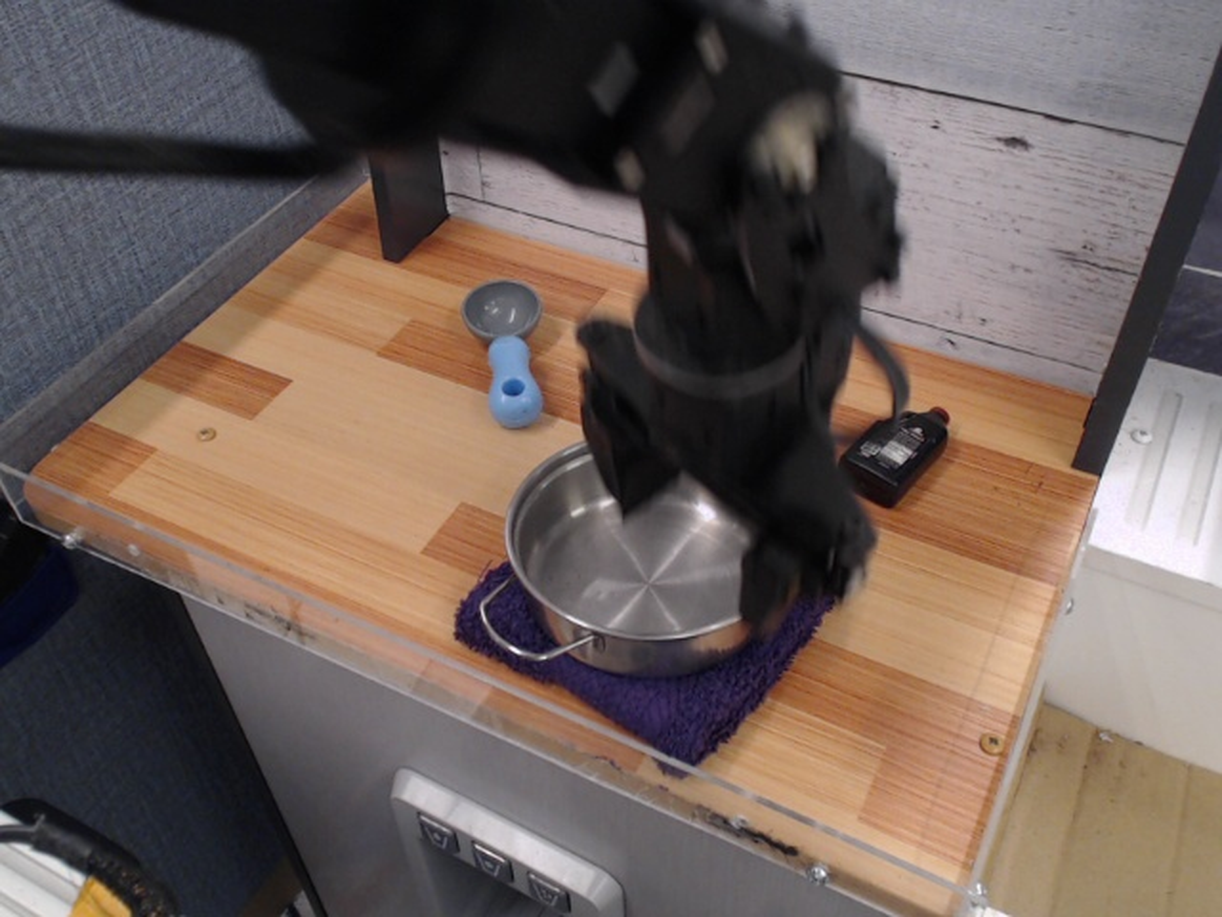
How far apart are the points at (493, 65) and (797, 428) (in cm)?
17.6
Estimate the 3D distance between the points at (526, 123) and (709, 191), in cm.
3.9
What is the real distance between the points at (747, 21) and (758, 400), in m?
0.112
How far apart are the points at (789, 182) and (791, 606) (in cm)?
13.5
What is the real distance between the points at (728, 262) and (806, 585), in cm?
10.8
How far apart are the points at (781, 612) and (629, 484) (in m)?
0.066
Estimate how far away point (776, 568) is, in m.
0.296
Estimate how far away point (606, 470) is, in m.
0.346
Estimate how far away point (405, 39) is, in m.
0.134
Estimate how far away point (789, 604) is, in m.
0.304
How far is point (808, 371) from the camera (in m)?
0.281
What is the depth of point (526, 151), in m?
0.175
